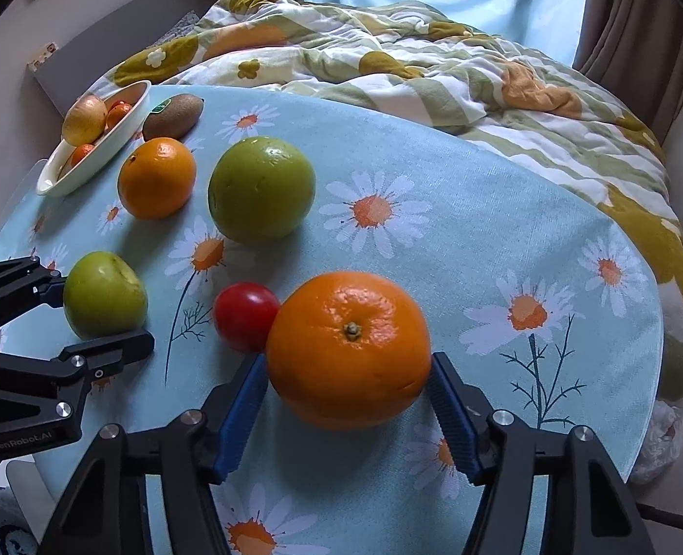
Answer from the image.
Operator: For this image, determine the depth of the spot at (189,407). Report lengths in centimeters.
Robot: 12.5 centimeters
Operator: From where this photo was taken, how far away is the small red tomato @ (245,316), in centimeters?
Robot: 11.5 centimeters
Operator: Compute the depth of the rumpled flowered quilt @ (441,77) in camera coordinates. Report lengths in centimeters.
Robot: 44.9 centimeters
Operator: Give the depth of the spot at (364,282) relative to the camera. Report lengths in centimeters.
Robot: 10.1 centimeters
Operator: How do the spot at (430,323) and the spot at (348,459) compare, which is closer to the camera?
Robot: The spot at (348,459)
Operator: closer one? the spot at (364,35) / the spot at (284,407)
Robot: The spot at (284,407)
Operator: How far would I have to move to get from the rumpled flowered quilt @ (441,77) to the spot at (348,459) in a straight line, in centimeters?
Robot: 59.9 centimeters
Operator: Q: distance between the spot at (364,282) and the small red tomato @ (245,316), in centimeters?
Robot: 5.0 centimeters
